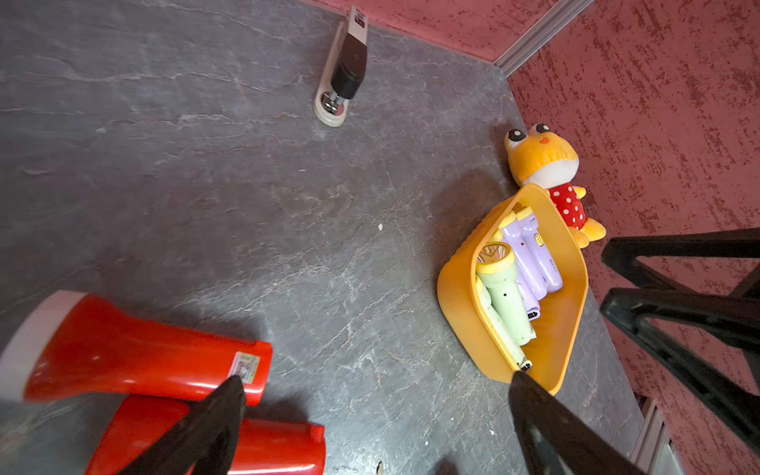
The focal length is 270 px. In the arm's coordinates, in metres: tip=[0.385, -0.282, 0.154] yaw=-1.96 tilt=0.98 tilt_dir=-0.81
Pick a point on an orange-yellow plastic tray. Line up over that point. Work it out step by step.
Orange-yellow plastic tray: at (547, 350)
Where the gripper would land: (282, 369)
Error right in the picture ~ 0.292 m
Error up in the picture ~ 0.013 m
Picture right, in the arm's axes = (cos(yaw), sin(yaw)) = (cos(-1.96), sin(-1.96)) = (-0.379, -0.925)
Picture up, in the arm's axes = (-sin(yaw), cos(yaw)) = (0.925, -0.379)
Move = error right * picture right + error up * picture up = 0.292 * (-0.379, -0.925) + 0.013 * (0.925, -0.379) = (-0.099, -0.275) m
Target = tip + move = (0.385, -0.282) + (-0.099, -0.275) = (0.286, -0.557) m
Length of the move = sqrt((-0.099)**2 + (-0.275)**2) = 0.292 m
Already lined up (within 0.02 m)? 0.292 >= 0.02, so no
